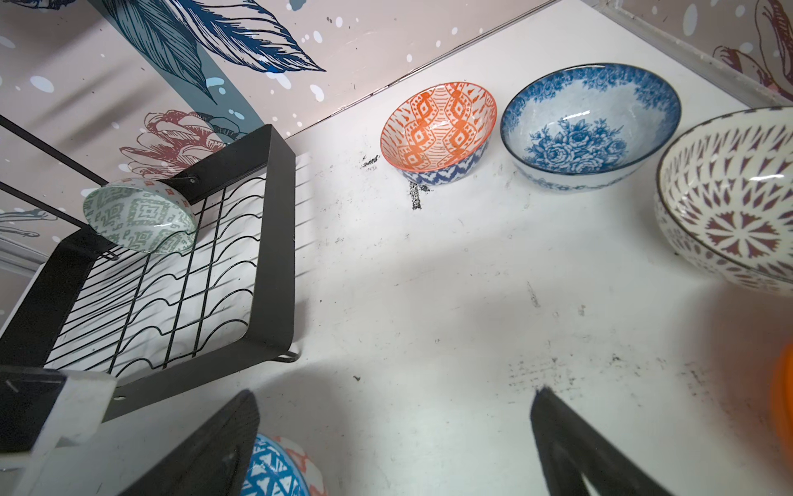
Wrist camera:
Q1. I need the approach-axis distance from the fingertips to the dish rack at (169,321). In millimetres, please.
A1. about 194 millimetres

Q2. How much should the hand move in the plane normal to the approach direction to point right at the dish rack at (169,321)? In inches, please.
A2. left by 10.3 inches and down by 5.3 inches

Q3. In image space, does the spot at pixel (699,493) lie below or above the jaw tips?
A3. below

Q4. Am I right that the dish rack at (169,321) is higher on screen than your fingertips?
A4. yes

